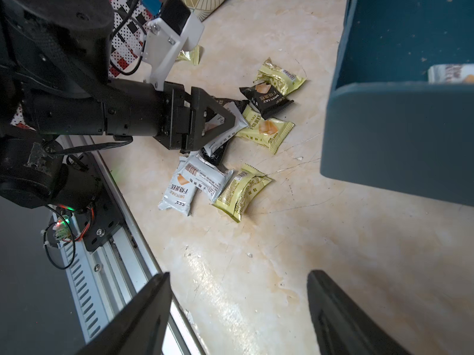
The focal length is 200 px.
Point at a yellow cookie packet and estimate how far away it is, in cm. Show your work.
Location: (286, 82)
Edges: (260, 68), (296, 89)
Apparent size = √((296 − 260)² + (89 − 68)²) = 42 px
Actual size ≈ 6.9 cm
Depth = focal length × actual size ÷ apparent size = 200 × 6.9 ÷ 42 = 32.9 cm
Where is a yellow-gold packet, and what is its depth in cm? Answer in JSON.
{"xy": [192, 57], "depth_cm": 43.6}
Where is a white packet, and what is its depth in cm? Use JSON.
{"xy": [180, 191], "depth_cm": 30.9}
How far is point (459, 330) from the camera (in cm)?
18.2
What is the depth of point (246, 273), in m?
0.252
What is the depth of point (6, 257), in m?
0.377
